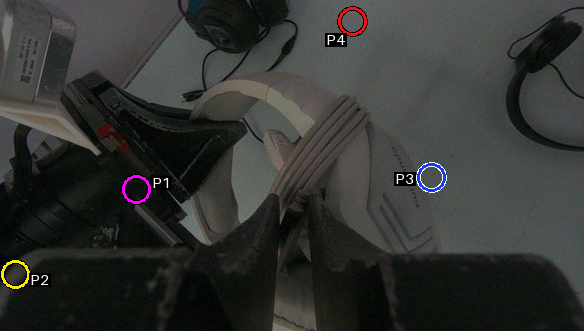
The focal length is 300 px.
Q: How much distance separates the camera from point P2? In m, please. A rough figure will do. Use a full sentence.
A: Along the camera's viewing axis, point P2 is 0.03 m out.
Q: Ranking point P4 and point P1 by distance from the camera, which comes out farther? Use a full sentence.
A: Of point P4 and point P1, the one farther from the camera is point P4.
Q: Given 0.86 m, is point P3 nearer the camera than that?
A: Yes.
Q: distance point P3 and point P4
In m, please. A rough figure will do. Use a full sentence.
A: Point P3 and point P4 are 0.29 m apart.
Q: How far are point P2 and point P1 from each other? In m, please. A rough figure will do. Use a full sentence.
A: As the crow flies, point P2 to point P1 is 0.17 m.
